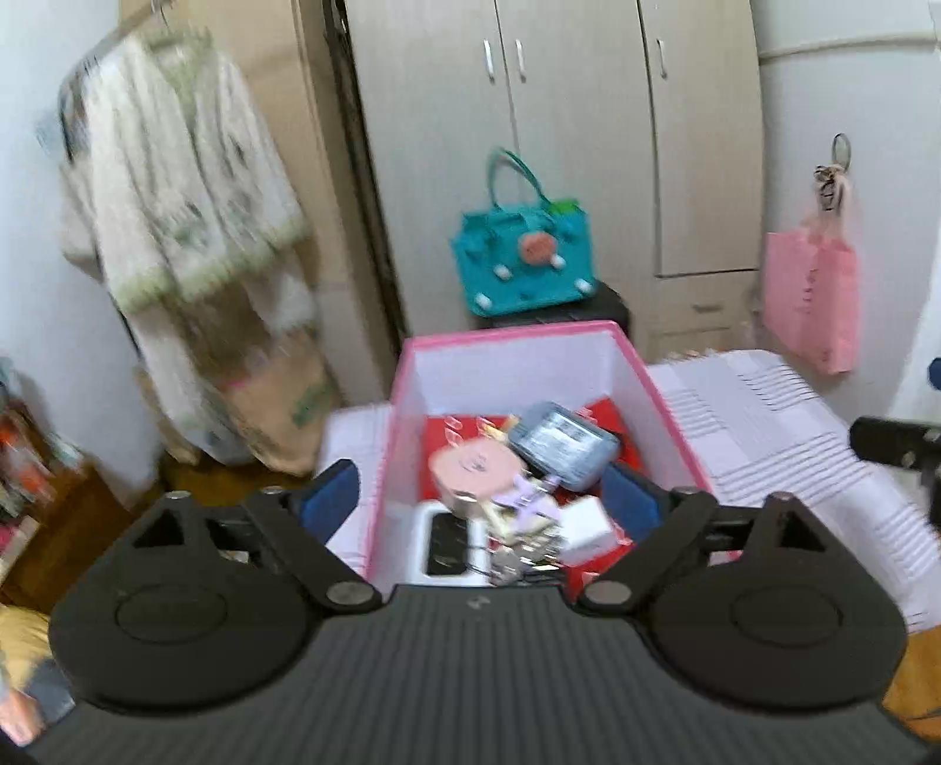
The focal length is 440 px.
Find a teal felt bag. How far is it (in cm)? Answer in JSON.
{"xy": [527, 256], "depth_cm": 91.7}
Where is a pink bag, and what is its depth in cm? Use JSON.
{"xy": [811, 277], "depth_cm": 77.7}
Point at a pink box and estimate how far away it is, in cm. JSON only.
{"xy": [573, 365], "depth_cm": 44.1}
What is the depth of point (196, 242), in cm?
80.0
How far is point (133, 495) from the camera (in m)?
1.145
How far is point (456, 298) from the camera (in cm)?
118.7
